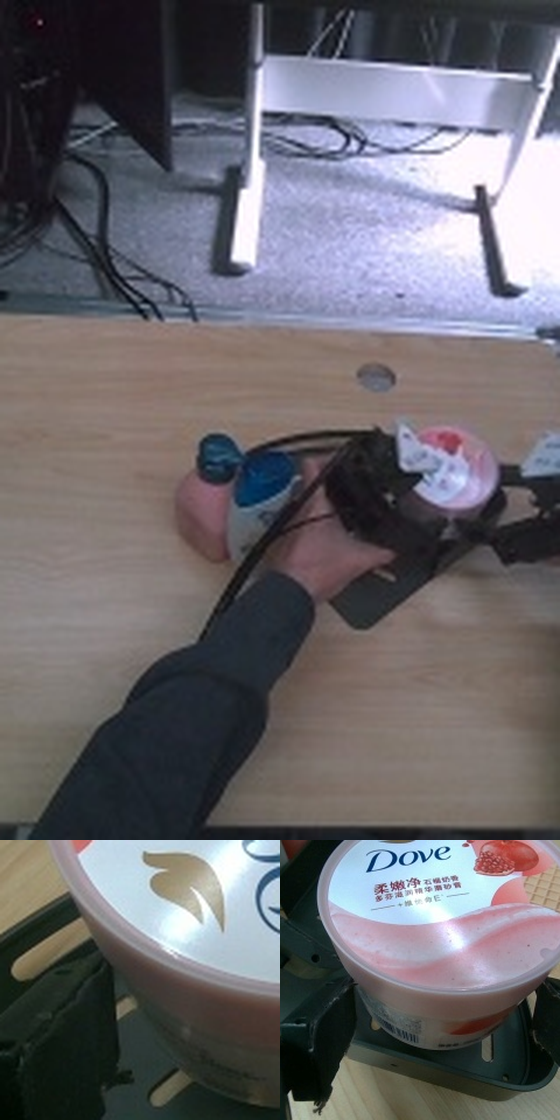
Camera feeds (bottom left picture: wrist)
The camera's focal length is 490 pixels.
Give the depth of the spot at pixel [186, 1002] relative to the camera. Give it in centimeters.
approximately 6.8 centimeters
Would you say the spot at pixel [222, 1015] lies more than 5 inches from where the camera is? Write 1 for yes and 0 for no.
0
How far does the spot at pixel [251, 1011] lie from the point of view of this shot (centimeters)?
approximately 6.2 centimeters
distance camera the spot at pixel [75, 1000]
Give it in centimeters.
approximately 8.3 centimeters
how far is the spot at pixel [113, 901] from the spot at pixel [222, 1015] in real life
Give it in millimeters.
approximately 22 millimeters
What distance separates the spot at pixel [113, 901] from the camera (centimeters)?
approximately 6.9 centimeters
